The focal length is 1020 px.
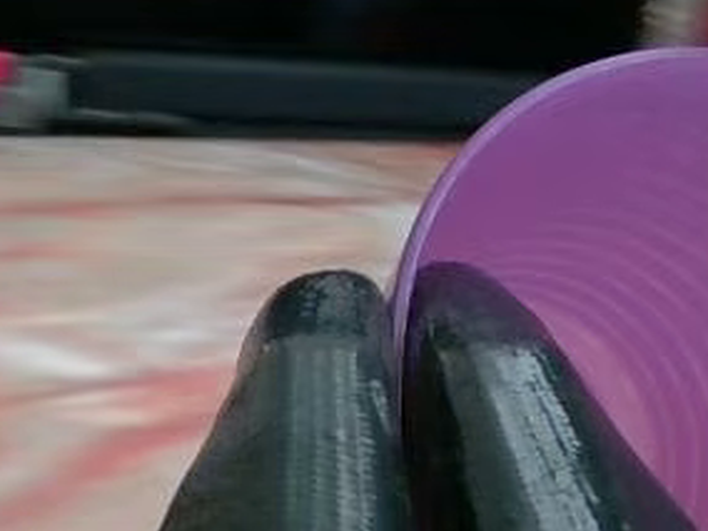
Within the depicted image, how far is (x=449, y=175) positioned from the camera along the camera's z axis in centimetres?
10.9

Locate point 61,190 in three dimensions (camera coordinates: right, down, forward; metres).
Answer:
(-0.232, -0.059, 0.790)

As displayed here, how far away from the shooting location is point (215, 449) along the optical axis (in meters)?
0.071

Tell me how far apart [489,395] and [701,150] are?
0.068 m

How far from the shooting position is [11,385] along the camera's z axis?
45.2cm

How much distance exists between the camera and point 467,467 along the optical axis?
6.8 centimetres

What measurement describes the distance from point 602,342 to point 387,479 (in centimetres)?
9.5

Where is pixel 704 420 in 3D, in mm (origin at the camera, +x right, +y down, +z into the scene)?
(50, 22, 150)

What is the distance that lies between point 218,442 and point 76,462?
0.353m

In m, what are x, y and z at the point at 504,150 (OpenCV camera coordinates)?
(0.017, -0.013, 0.117)

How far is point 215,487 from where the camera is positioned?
0.066 metres

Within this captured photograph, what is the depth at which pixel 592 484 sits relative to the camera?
0.065 meters

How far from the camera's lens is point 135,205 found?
775 mm

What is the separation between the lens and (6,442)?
16.17 inches

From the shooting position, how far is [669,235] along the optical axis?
0.140 m
